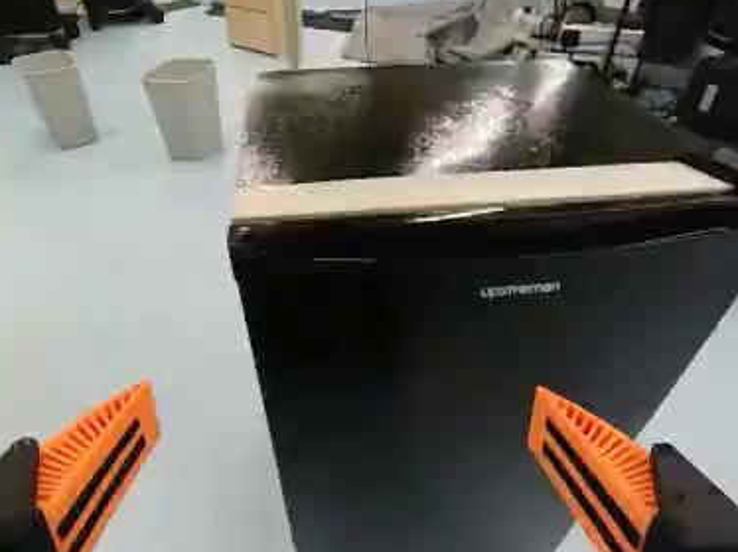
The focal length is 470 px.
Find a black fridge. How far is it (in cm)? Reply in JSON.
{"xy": [387, 125], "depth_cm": 52.1}
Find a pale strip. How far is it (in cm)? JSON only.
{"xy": [488, 192], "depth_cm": 40.7}
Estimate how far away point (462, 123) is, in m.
0.53
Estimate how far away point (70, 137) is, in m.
2.40
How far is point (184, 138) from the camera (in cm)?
222.2
